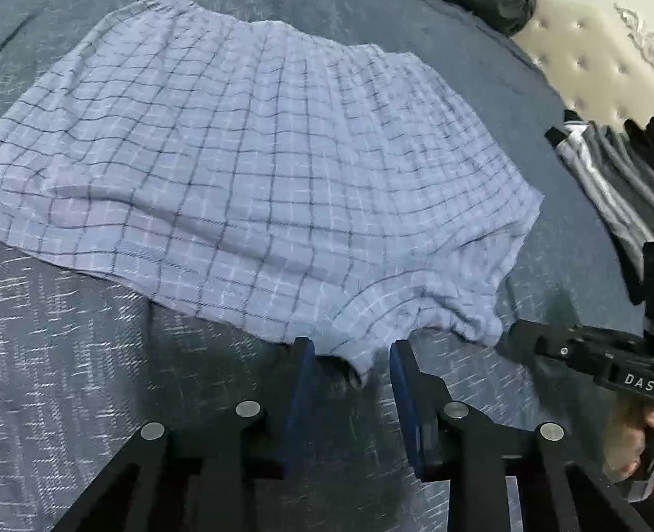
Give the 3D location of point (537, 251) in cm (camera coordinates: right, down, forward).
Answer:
(21.2, -1.4, 28.5)

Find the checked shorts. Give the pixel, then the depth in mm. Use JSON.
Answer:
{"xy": [255, 164], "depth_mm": 169}

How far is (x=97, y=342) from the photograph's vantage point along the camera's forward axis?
0.345ft

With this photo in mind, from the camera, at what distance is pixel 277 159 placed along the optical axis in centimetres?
17.6

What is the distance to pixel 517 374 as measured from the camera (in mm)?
203

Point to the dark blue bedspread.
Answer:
(34, 350)

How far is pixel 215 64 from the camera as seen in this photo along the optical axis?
18.4 centimetres

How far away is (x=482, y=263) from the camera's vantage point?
23.0 centimetres

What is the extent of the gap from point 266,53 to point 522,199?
29.0 centimetres

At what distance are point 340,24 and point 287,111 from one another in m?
0.213

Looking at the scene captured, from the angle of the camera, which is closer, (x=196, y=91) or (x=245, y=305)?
(x=245, y=305)

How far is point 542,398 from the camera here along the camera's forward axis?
20.5 centimetres

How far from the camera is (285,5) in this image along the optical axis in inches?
10.75

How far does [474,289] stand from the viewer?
0.212 m

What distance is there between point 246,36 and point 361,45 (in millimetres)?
150

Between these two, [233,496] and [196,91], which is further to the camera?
[196,91]

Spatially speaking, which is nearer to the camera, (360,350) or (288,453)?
(288,453)

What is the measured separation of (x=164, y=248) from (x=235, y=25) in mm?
196

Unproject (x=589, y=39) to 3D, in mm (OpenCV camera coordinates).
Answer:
(713, -639, 519)
